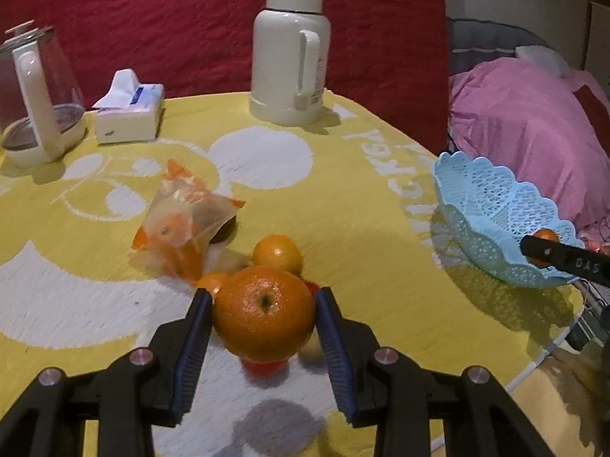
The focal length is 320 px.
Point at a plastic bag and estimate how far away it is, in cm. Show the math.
Location: (185, 215)
Endpoints: (155, 268), (205, 184)
Size in the image = sqrt((205 - 155)**2 + (268 - 184)**2) = 98 px
Real size ~ 7.6 cm
Distance from the camera = focal length * real size / size in the image = 320 * 7.6 / 98 = 24.8 cm
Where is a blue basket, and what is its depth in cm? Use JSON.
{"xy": [491, 211], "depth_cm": 33.0}
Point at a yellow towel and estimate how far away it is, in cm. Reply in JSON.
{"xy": [13, 276], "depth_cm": 22.4}
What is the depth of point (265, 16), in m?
0.409
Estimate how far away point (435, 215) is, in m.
0.327
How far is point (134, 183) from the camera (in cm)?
33.9
